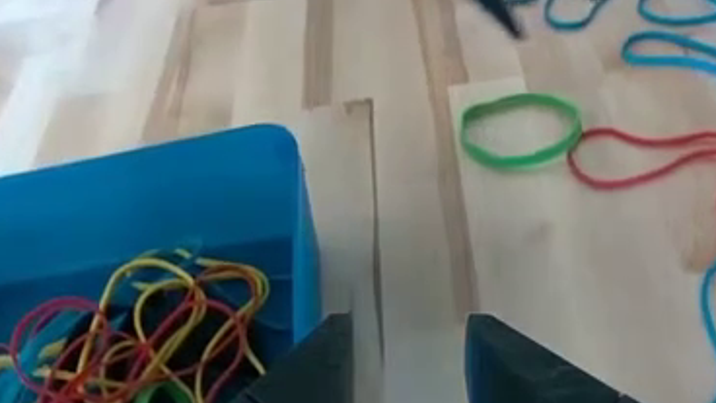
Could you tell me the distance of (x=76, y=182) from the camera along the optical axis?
0.293 m

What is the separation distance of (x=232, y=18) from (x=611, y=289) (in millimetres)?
323

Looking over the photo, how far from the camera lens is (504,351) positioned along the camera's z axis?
88 mm

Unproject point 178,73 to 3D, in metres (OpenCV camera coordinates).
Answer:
(-0.122, -0.087, 0.430)

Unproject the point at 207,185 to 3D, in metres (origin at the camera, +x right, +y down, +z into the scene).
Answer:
(-0.072, -0.007, 0.301)

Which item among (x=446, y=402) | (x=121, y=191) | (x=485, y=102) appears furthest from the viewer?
(x=485, y=102)

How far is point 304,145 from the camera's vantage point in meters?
0.363

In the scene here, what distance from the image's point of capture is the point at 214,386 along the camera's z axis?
9.90 inches

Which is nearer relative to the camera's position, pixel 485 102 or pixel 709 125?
pixel 709 125

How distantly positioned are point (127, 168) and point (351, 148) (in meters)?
0.121

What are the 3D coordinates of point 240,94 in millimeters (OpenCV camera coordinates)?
(-75, -67, 402)

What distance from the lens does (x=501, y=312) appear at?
27.3 cm

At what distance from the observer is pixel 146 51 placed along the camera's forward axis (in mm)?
453

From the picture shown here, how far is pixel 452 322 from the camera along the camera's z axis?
275 mm

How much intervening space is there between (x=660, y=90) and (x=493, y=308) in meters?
0.158

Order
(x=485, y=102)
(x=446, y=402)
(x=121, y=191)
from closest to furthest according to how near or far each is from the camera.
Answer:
1. (x=446, y=402)
2. (x=121, y=191)
3. (x=485, y=102)

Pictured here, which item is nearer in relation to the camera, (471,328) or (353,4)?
(471,328)

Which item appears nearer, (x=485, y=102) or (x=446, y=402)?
(x=446, y=402)

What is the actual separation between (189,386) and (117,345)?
1.45 inches

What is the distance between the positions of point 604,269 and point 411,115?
13.9 cm

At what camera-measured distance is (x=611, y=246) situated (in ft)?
0.929

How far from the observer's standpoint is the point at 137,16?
48.7 centimetres

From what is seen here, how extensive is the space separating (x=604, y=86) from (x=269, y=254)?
20.1 centimetres
